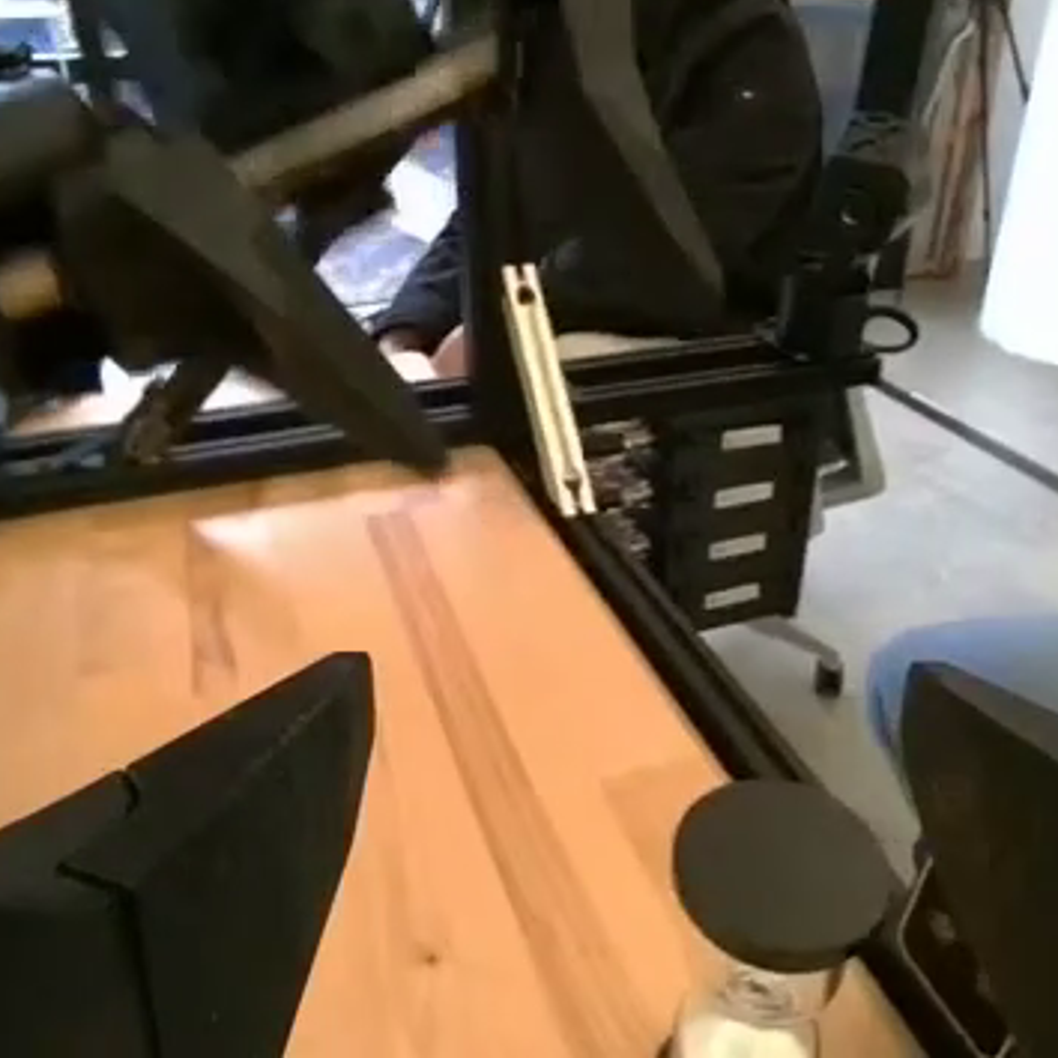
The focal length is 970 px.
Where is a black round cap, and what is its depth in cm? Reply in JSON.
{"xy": [784, 880], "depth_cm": 20.2}
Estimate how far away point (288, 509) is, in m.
0.547
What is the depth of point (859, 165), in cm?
60.6
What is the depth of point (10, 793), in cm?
35.9
